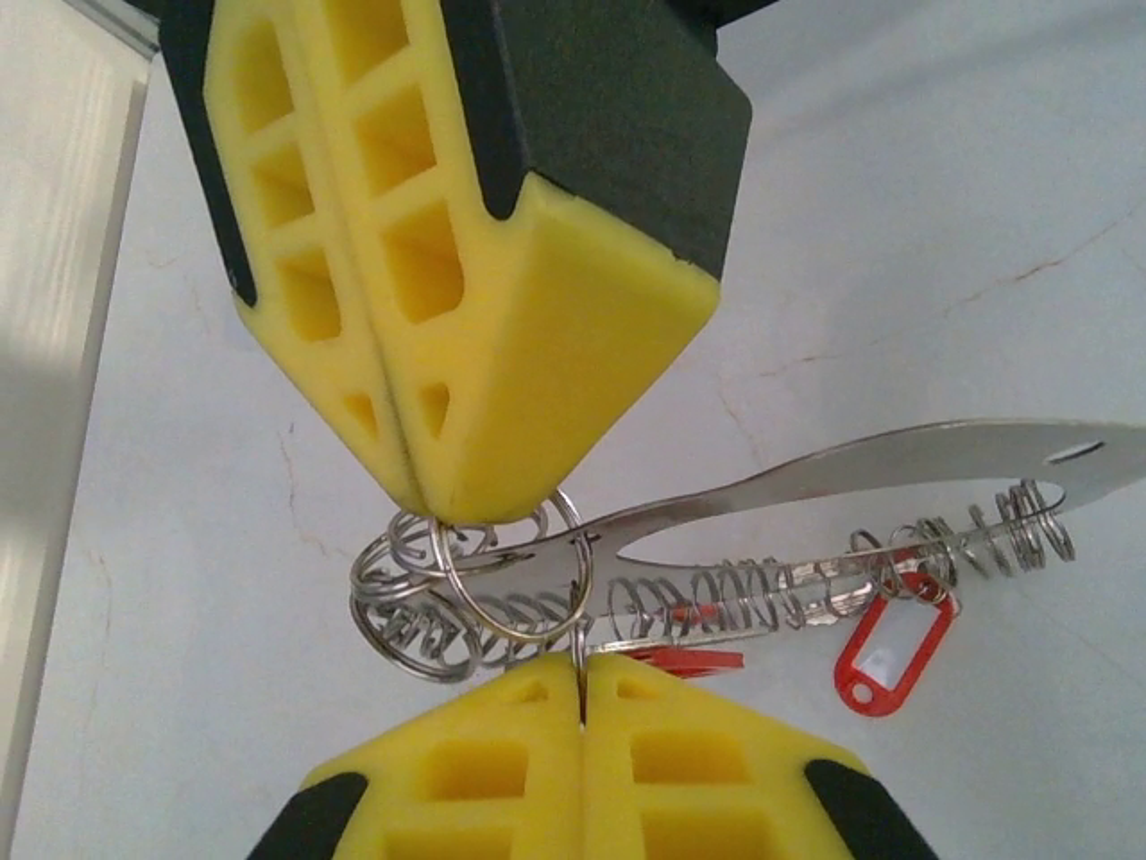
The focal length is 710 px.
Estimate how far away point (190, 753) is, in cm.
36.9
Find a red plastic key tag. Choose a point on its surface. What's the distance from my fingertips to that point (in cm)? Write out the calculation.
Where the fingertips would meet: at (585, 691), depth ≈ 9.4 cm
Red plastic key tag: at (885, 658), depth ≈ 22.2 cm
Ahead = object depth - fingertip depth = 22.2 - 9.4 = 12.8 cm
Right of the fingertips ≈ 9.7 cm
Down from the fingertips ≈ 3.8 cm
Total distance = √(ahead² + right² + down²) = √(12.8² + 9.7² + 3.8²) = 16.5 cm
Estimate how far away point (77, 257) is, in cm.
56.9
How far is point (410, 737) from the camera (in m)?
0.070
